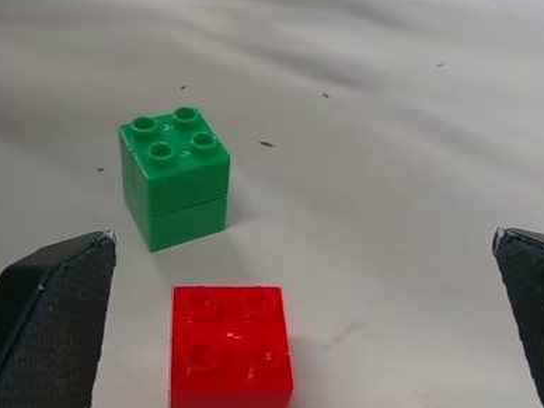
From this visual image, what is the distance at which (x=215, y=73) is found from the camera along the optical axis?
279 mm

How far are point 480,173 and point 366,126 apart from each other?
0.183 ft

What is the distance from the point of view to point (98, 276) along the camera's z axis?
0.301 ft

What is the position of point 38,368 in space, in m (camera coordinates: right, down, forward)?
(-0.029, 0.020, 0.067)

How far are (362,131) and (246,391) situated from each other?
16.0 cm

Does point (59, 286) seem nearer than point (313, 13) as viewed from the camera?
Yes

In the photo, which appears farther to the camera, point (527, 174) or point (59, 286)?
point (527, 174)

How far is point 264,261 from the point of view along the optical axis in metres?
0.207

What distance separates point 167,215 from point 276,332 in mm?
68

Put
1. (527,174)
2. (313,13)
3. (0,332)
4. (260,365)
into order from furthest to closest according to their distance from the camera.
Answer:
(313,13)
(527,174)
(260,365)
(0,332)

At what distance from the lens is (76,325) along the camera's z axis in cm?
8.1

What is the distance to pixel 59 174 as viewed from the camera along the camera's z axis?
220 mm

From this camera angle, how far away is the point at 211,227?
0.209 meters

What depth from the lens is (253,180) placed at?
9.17 inches

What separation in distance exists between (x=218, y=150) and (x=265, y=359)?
7.9 centimetres

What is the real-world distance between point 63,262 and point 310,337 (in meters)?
0.121

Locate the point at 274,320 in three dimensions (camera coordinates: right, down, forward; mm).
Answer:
(0, 30, 147)

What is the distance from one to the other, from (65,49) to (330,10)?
162mm

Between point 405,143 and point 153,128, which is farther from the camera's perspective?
point 405,143

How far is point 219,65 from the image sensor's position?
0.285m

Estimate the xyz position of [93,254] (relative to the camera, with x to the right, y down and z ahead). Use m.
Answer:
(-0.029, 0.008, 0.089)

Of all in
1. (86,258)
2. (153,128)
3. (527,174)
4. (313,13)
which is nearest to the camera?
(86,258)

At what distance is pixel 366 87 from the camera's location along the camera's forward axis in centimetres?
29.0
